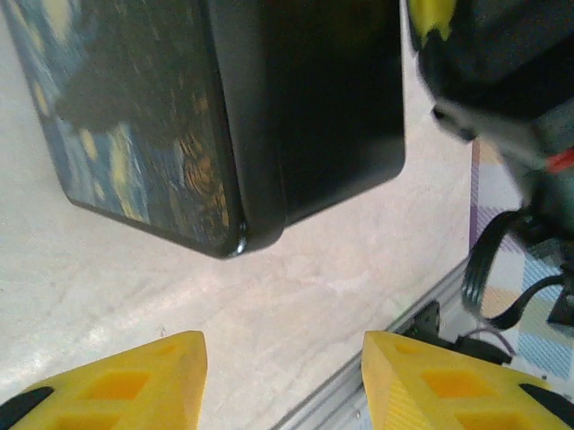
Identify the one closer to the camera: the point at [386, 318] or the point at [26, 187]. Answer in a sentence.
In the comparison between the point at [386, 318] and the point at [26, 187], the closer to the camera is the point at [26, 187].
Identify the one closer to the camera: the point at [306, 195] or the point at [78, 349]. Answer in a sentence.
In the comparison between the point at [306, 195] and the point at [78, 349], the closer to the camera is the point at [306, 195].
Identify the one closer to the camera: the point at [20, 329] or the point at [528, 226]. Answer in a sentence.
In the comparison between the point at [20, 329] and the point at [528, 226], the closer to the camera is the point at [528, 226].
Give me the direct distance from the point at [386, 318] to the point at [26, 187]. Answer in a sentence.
The direct distance between the point at [386, 318] and the point at [26, 187] works out to 45.2 cm.
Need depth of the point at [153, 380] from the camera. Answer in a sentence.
The range from the camera to the point at [153, 380] is 6.5 cm.
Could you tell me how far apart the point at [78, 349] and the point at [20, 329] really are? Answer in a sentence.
distance from the point at [78, 349] to the point at [20, 329] is roughly 3.8 cm
